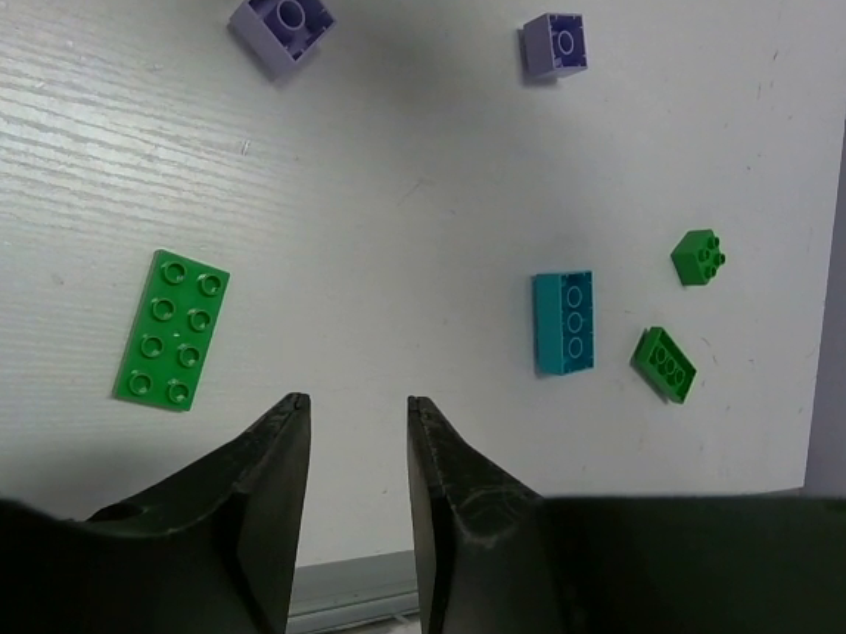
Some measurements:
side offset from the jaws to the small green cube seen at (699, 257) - 25.0 centimeters right
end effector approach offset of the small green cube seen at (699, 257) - 25.0 centimeters
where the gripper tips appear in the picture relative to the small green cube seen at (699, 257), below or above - below
